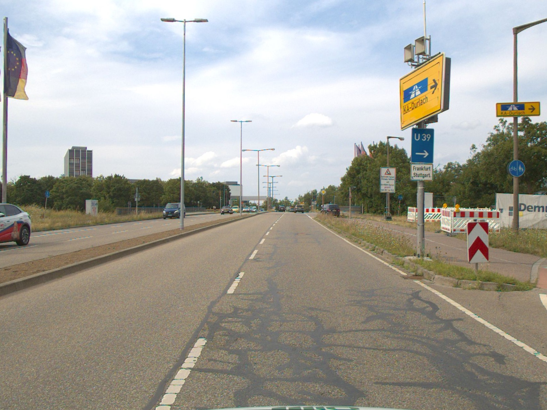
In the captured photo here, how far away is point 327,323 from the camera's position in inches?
280

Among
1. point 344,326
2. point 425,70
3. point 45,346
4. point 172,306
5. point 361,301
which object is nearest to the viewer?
point 45,346

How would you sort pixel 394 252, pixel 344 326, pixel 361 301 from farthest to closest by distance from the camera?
1. pixel 394 252
2. pixel 361 301
3. pixel 344 326

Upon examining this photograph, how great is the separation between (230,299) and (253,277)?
2.56 metres

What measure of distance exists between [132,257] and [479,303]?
969 cm

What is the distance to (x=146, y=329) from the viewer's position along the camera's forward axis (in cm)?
664

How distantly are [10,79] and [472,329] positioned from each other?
60159 mm

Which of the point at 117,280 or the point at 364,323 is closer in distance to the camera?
the point at 364,323

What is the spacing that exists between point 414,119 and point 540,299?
680 centimetres

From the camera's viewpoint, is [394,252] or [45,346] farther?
[394,252]

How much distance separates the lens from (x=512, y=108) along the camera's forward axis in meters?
20.3

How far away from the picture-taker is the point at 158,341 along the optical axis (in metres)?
6.14

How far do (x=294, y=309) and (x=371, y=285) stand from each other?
2.76 metres

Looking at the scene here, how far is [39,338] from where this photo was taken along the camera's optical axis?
615 centimetres

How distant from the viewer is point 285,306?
8.05 meters

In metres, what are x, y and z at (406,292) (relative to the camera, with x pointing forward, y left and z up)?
(9.52, -2.31, -1.45)

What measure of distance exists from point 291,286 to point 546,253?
1160cm

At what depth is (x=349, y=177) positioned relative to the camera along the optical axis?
79.7 m

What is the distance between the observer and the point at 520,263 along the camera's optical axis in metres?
14.7

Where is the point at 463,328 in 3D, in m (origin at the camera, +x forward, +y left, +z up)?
(6.86, -2.38, -1.48)

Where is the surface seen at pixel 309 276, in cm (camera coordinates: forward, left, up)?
(1138, -74, -140)

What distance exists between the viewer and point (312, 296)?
29.4 ft

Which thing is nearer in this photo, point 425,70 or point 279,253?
point 425,70
